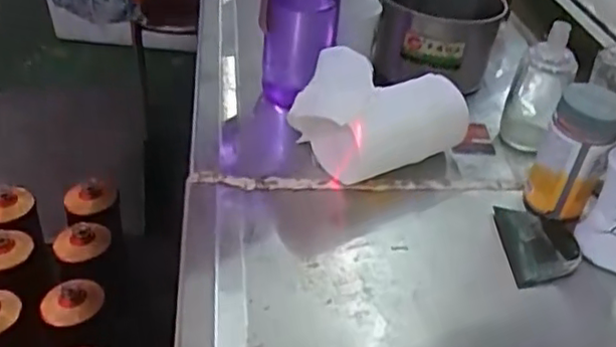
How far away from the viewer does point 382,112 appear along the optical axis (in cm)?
54.8

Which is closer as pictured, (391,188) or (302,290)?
(302,290)

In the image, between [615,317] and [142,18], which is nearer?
[615,317]

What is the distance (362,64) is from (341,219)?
143mm

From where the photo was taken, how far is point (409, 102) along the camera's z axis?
0.563 metres

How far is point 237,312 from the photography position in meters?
0.441

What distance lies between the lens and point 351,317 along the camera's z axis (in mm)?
445

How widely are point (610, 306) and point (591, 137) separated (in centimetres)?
13.2

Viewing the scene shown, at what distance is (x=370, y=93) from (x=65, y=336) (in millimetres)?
633

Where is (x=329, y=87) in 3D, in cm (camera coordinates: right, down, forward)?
(1.8, -7.3, 55.5)

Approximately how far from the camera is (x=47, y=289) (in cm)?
98.1

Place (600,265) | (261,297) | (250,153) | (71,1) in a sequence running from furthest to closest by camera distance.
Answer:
(71,1) → (250,153) → (600,265) → (261,297)

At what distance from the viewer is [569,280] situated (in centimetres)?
49.4

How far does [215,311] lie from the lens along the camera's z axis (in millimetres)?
448

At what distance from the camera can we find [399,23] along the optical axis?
655 mm

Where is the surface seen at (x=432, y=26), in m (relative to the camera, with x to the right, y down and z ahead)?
(0.123, -0.145, 0.638)

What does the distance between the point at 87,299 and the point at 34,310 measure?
8.3 cm

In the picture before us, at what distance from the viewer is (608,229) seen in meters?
0.490

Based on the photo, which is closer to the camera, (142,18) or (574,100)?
(574,100)

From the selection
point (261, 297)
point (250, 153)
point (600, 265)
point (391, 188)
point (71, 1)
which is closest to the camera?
point (261, 297)

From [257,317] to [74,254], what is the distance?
0.689 metres

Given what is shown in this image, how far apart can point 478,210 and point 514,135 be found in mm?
168

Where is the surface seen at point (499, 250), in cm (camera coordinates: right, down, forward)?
(15.1, 6.1, 50.9)
